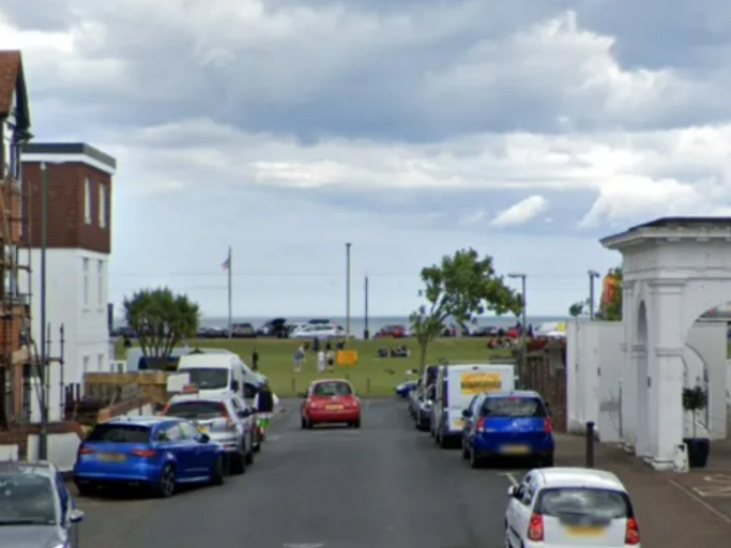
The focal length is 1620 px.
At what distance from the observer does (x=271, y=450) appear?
4330 cm

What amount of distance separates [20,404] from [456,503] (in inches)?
711

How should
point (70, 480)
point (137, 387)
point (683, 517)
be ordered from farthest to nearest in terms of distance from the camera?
1. point (137, 387)
2. point (70, 480)
3. point (683, 517)

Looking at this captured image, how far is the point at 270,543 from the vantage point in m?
24.0

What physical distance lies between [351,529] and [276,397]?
46.9 meters

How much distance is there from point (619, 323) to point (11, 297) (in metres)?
15.6

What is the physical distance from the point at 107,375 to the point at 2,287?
60.3 ft

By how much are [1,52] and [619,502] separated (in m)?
25.8

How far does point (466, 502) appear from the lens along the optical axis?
95.6 feet

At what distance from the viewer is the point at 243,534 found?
2500 centimetres

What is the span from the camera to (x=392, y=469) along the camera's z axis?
36.2 m

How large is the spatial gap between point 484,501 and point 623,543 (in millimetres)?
10038

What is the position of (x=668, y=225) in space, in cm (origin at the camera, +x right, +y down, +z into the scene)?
(614, -99, 3259)

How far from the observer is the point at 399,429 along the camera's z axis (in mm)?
51838

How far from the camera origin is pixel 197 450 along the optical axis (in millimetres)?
31528

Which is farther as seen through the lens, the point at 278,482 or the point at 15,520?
the point at 278,482

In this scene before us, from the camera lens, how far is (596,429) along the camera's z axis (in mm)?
41971

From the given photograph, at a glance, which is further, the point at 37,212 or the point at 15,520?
the point at 37,212

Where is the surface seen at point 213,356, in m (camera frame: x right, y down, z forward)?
(-4.65, 2.54, 49.88)

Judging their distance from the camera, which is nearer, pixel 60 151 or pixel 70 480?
pixel 70 480

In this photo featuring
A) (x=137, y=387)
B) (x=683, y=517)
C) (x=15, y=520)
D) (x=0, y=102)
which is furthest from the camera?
(x=137, y=387)

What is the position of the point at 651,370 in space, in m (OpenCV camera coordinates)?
(5.99, 2.03, 33.75)

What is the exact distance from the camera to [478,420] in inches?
1371
